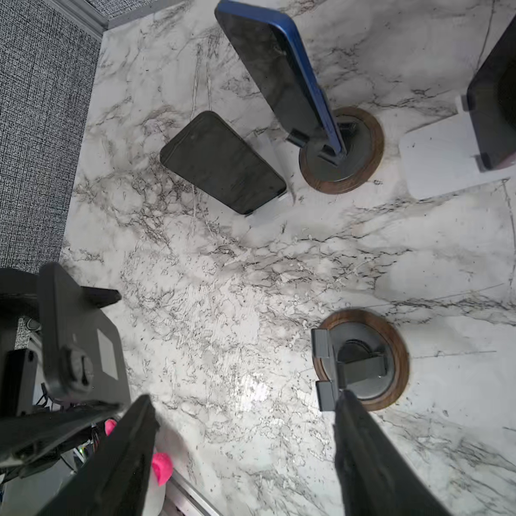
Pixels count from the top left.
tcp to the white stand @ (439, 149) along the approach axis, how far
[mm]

220 mm

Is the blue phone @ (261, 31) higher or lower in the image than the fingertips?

Higher

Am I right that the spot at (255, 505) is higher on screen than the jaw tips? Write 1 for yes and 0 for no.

0

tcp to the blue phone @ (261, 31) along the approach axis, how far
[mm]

152 mm

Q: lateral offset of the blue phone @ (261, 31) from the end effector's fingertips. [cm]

Right by 2.0 cm

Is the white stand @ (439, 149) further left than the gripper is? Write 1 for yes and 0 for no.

0

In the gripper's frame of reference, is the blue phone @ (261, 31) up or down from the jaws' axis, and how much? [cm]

Up by 11.8 cm

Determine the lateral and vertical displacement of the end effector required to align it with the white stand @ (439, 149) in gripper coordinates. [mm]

Right by 199 mm, up by 41 mm

